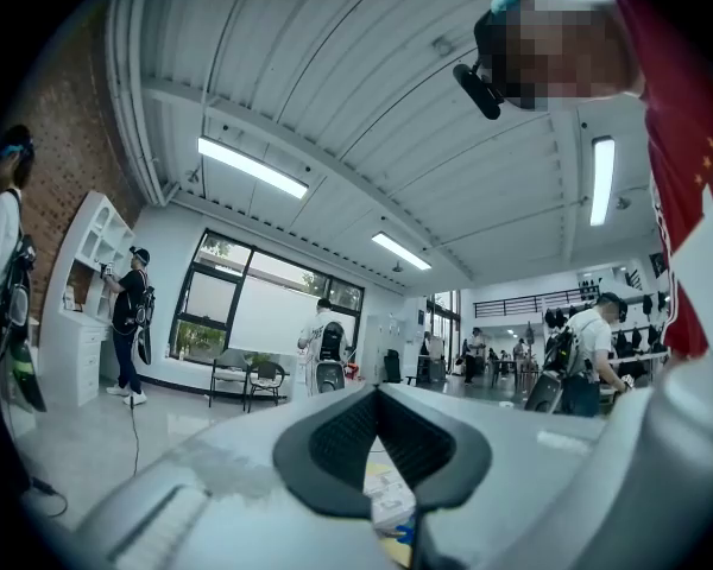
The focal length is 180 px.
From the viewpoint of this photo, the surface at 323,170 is 156.8 cm away.
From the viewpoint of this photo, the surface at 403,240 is 276.8 cm away.
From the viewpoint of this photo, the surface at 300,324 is 333.8 cm away.
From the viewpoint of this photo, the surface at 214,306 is 251.0 cm away.
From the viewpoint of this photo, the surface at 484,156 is 120.6 cm away.
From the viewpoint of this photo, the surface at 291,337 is 319.6 cm away.
